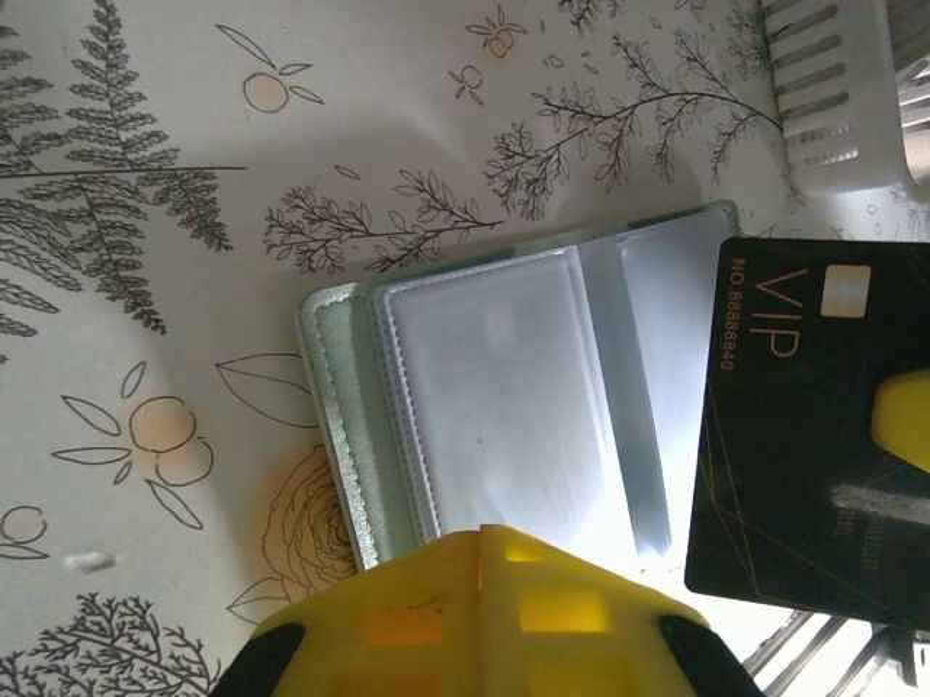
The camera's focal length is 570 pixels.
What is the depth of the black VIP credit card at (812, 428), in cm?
12.9
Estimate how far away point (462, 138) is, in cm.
13.8
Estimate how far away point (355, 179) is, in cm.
12.2
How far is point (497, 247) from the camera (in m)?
0.144
